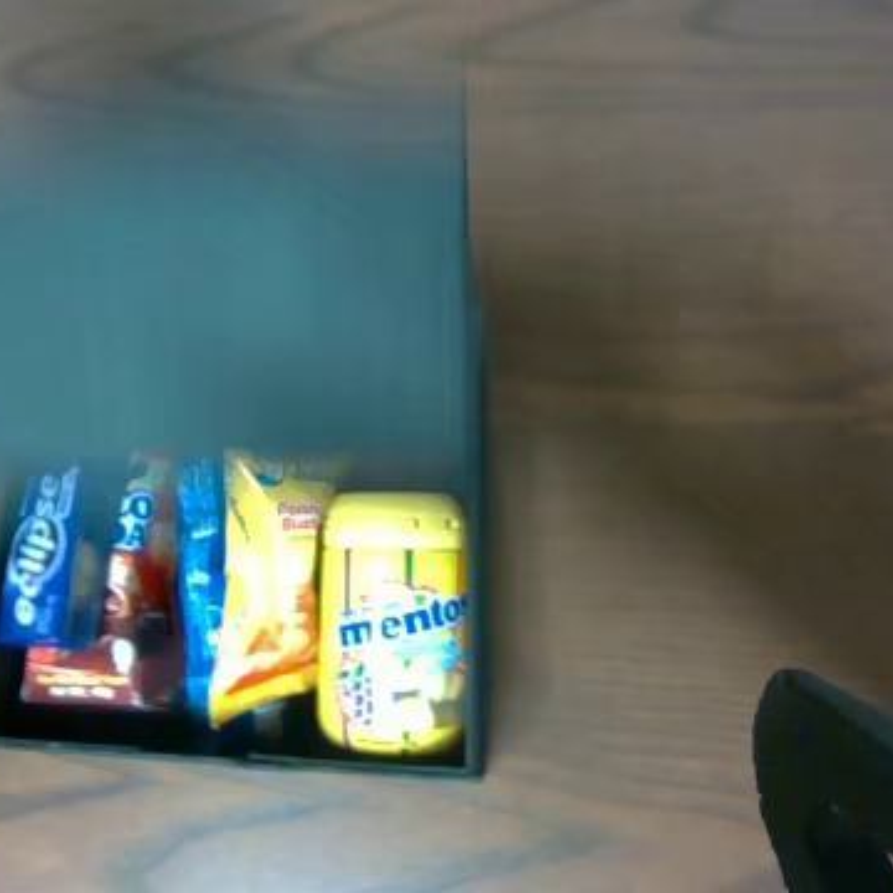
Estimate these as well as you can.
Sideways distance, fingertips to the glossy blue packet @ (50, 571) in cm? No need to be exact. Positive means right.

-13

How far does the yellow packet @ (276, 492) sit to either side of the jaws in cm? No need to be exact. Use signs: + is right.

-3

How much approach distance remains between the fingertips and the glossy blue packet @ (50, 571) in cm? No need to be exact.

21

